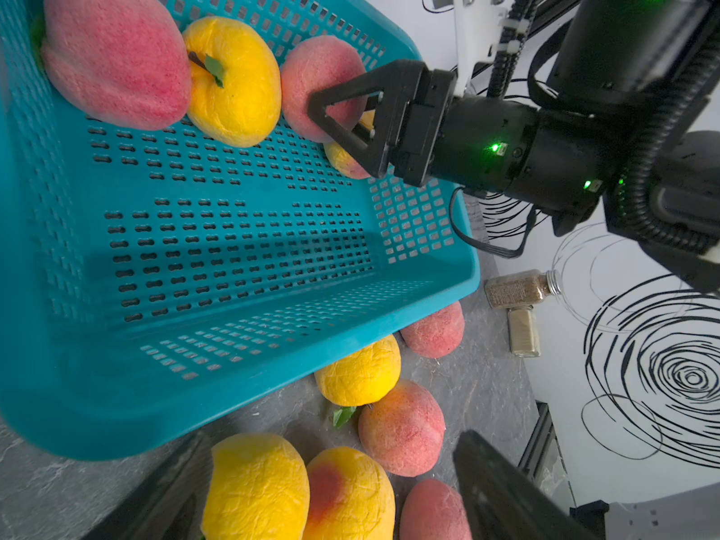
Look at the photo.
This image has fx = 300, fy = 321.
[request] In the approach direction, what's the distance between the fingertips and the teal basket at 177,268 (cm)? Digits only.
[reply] 13.1
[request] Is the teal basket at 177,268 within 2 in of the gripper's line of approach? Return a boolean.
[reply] false
